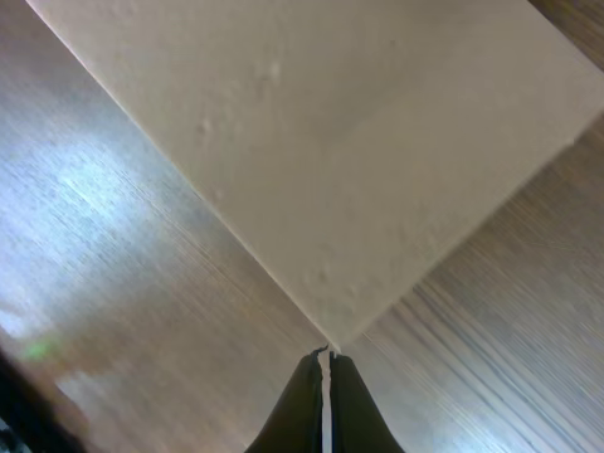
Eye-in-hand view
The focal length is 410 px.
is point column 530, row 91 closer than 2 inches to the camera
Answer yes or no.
no
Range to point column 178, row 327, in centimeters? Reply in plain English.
Looking through the camera, point column 178, row 327 is about 34.4 centimeters away.
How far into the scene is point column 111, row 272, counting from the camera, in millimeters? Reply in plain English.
From where the picture was taken, point column 111, row 272 is about 359 millimeters away.
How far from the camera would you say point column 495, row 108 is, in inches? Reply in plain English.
The distance from the camera to point column 495, row 108 is 5.6 inches.
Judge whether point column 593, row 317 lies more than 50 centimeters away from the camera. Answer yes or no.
no
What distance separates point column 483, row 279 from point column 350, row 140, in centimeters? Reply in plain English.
distance from point column 483, row 279 to point column 350, row 140 is roughly 15.7 centimeters
